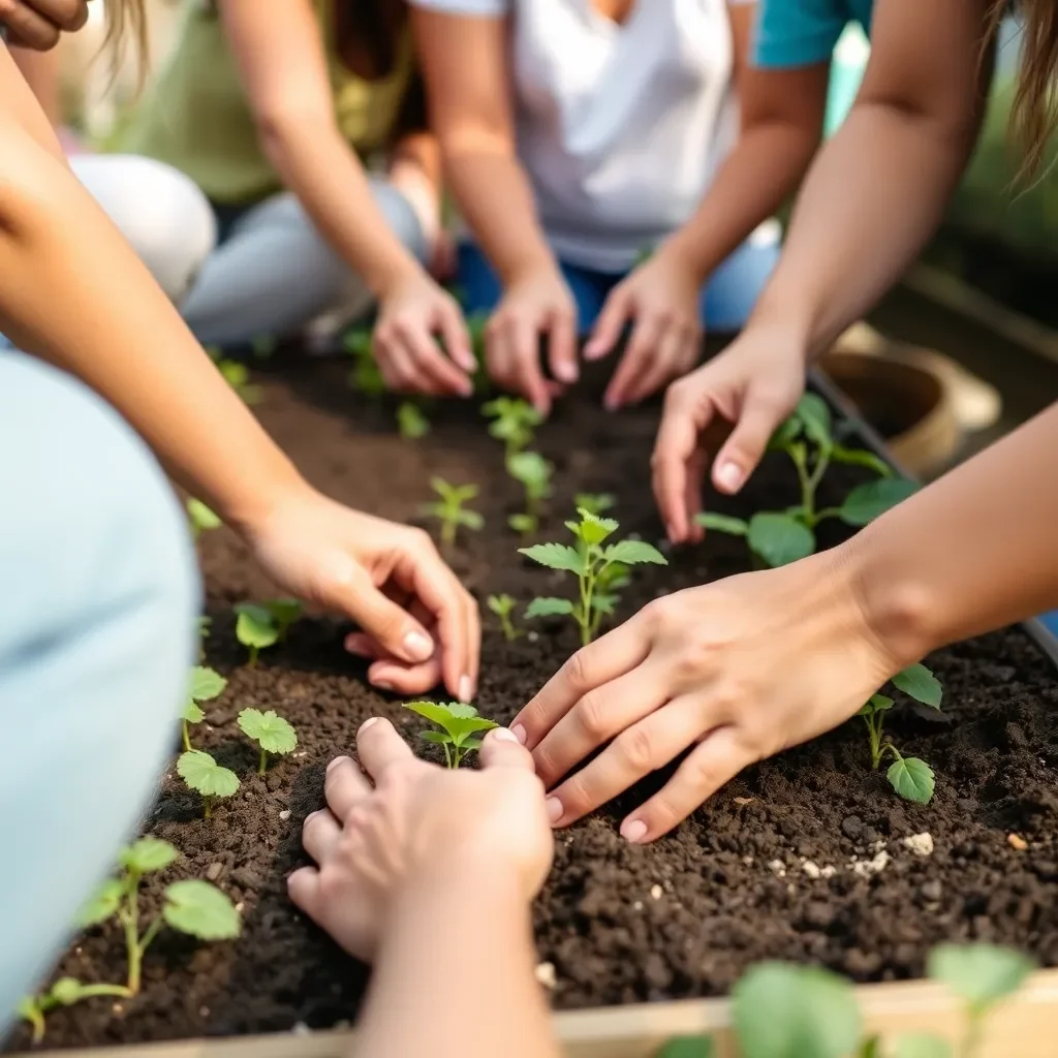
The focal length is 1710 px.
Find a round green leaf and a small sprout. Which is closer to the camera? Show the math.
Round green leaf: at (978, 971), depth ≈ 64.8 cm
Small sprout: at (175, 911), depth ≈ 73.2 cm
Depths: 64.8 < 73.2
Closer to the camera: round green leaf
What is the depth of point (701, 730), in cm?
79.3
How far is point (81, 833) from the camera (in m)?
0.658
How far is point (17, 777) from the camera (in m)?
0.637
